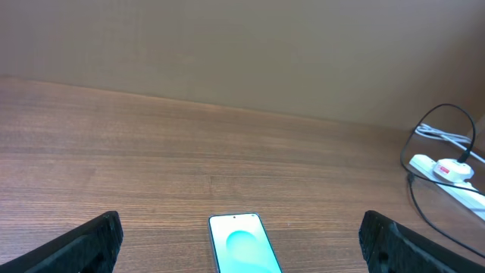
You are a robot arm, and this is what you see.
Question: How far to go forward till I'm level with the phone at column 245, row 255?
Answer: Around 11.7 cm.

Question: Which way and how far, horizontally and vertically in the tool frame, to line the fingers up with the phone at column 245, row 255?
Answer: Right 0.3 cm, then down 16.7 cm.

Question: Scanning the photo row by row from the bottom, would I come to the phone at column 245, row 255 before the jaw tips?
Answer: Yes.

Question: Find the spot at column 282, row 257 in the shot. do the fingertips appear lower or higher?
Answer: Higher.

